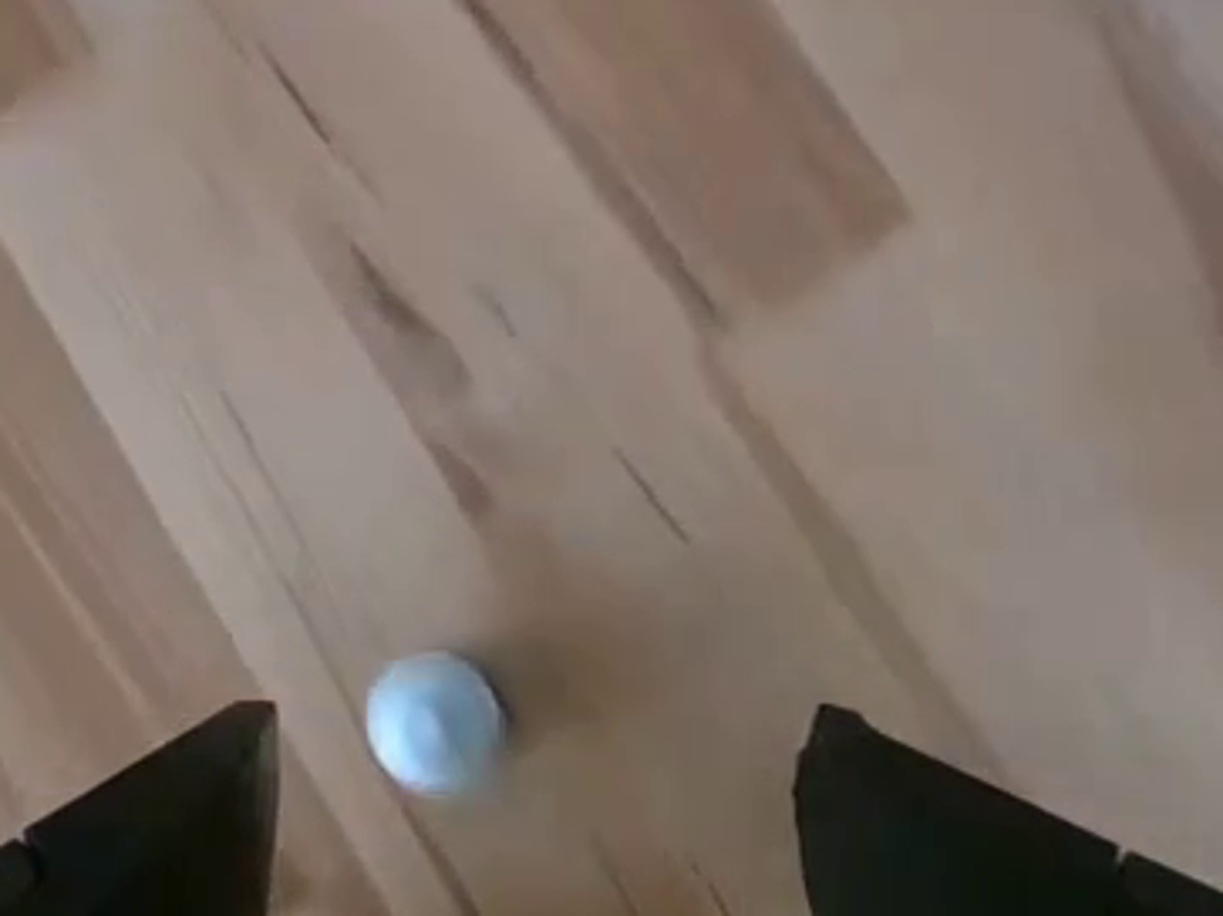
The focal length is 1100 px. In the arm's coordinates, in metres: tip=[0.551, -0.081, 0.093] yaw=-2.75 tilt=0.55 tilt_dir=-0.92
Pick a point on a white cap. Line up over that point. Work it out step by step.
White cap: pixel (432, 718)
Going straight down, the gripper lands at: (588, 770)
Error right in the image ≈ -0.019 m
Error up in the image ≈ 0.006 m
Image right, in the arm's axes = (cos(yaw), sin(yaw)) = (cos(-2.75), sin(-2.75)) = (-0.924, -0.382)
Image up, in the arm's axes = (-sin(yaw), cos(yaw)) = (0.382, -0.924)
Move = error right * image right + error up * image up = -0.019 * (-0.924, -0.382) + 0.006 * (0.382, -0.924) = (0.020, 0.002) m
Target = tip + move = (0.551, -0.081) + (0.020, 0.002) = (0.571, -0.079) m
Length of the move = sqrt(0.020^2 + 0.002^2) = 0.02010 m
Lined up to begin with (within 0.02 m)? 0.02010 >= 0.02, so no
